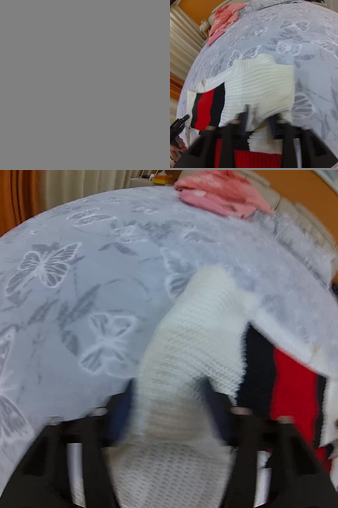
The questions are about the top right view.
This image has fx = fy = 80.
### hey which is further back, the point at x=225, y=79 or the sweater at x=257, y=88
the point at x=225, y=79

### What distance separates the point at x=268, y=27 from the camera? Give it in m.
0.30m

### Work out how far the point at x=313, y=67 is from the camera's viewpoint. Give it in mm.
132mm

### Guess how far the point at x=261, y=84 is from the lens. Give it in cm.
13cm

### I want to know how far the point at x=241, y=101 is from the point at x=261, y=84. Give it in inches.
2in

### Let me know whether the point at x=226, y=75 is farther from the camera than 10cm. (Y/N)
Y

